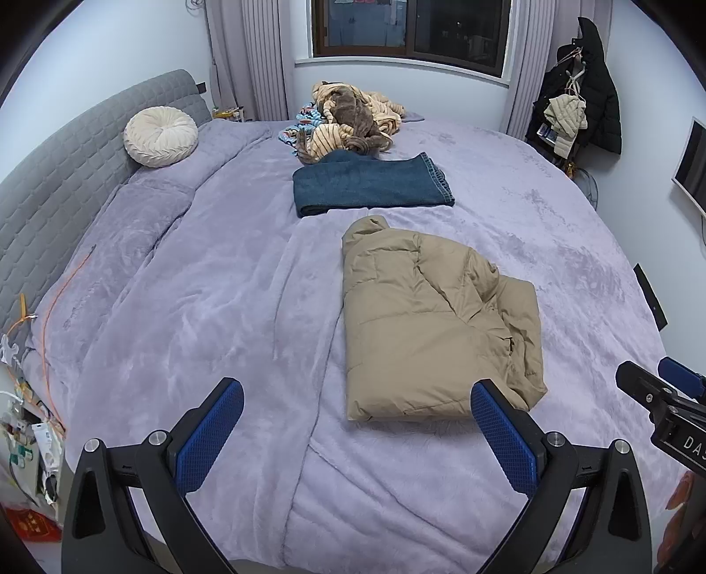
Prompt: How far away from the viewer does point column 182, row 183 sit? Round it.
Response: Around 83 cm

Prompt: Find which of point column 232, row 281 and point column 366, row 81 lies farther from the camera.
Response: Point column 366, row 81

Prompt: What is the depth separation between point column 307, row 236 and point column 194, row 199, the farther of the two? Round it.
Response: Around 23 cm

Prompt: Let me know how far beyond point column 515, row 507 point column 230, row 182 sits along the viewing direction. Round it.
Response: Around 48 cm

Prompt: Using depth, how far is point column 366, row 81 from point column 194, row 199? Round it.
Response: Around 148 cm

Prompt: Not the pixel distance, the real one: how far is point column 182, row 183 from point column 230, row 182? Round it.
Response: Around 30 cm

